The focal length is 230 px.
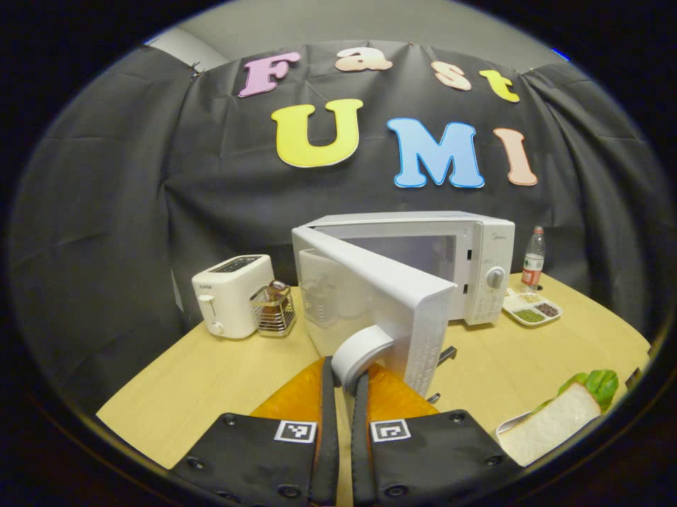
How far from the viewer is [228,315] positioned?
0.44 metres

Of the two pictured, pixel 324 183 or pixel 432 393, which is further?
pixel 324 183

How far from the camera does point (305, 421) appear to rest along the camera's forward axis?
0.221 ft

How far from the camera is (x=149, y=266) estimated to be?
0.62 meters

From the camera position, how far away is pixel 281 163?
0.72m

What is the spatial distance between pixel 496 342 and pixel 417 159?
0.69 meters

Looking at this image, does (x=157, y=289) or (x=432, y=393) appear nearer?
(x=432, y=393)

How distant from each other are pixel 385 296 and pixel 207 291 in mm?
443

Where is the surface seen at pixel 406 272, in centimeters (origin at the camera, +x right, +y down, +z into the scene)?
(4.2, 1.4, 13.5)

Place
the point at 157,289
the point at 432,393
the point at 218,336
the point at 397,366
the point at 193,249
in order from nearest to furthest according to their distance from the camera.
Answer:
the point at 397,366 < the point at 432,393 < the point at 218,336 < the point at 157,289 < the point at 193,249

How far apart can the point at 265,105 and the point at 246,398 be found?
40.96 inches

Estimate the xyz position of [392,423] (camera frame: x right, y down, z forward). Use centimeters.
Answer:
(2.1, 7.5, 6.2)

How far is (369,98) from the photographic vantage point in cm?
66.6

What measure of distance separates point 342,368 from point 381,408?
0.04 meters

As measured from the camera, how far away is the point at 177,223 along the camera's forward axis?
738mm

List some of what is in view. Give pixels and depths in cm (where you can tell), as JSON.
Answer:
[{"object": "white microwave", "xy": [474, 243], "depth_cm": 38.4}, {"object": "white toaster", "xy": [233, 292], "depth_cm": 43.9}, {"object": "jar", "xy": [273, 310], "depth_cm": 47.9}, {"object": "water bottle", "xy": [532, 259]}]

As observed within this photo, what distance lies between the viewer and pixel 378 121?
0.68 metres

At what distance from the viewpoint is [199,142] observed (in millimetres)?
682
